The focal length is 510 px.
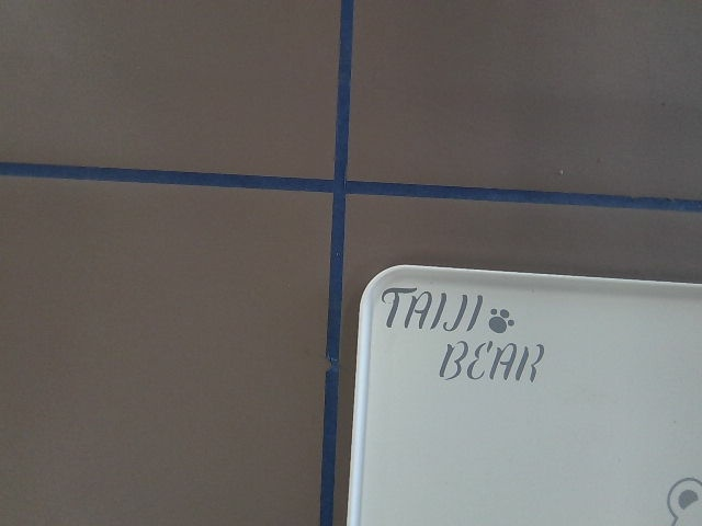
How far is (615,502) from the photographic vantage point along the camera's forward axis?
1.304 feet

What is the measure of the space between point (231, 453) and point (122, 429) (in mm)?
83

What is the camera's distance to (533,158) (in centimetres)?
40.4

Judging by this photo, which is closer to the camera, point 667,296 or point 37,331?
point 37,331

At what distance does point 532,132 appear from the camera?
1.327 feet

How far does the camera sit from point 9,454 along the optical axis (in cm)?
37.1

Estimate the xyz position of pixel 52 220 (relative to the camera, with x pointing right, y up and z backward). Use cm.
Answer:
(-22.2, 3.4, -37.8)

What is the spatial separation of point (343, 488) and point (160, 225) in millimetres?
242

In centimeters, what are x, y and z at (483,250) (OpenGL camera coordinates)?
(10.3, 1.2, -39.9)

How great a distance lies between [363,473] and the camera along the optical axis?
38.5 centimetres

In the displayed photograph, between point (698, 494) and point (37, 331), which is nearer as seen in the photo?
point (37, 331)

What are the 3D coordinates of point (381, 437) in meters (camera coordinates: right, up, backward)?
(0.022, -0.131, -0.387)

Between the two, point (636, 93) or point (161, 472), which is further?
point (636, 93)

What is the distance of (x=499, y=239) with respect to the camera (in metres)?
0.400

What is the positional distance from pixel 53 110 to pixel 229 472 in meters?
0.302

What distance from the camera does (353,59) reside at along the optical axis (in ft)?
1.301

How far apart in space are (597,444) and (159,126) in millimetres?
417

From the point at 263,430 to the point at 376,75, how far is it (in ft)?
0.938

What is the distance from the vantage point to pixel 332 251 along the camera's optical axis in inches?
15.40

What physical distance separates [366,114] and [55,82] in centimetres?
23.5

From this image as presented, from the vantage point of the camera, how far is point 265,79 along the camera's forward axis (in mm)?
392
